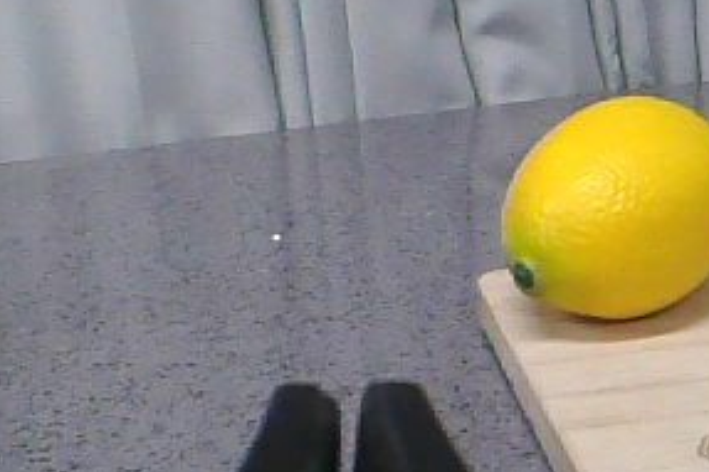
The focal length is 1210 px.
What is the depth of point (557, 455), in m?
0.327
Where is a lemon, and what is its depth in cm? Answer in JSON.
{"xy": [626, 208], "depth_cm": 35.8}
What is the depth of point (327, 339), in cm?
43.9
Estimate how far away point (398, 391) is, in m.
0.112
